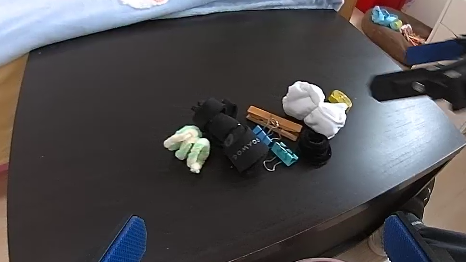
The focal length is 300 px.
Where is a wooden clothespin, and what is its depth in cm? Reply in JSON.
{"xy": [272, 122], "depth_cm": 31.5}
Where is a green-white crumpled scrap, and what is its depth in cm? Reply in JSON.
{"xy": [190, 147], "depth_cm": 26.0}
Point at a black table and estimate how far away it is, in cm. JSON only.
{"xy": [117, 109], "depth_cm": 30.0}
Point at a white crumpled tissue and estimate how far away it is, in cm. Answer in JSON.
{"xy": [314, 109], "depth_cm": 31.3}
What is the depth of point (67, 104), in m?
0.289
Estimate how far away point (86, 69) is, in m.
0.333
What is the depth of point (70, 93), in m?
0.302
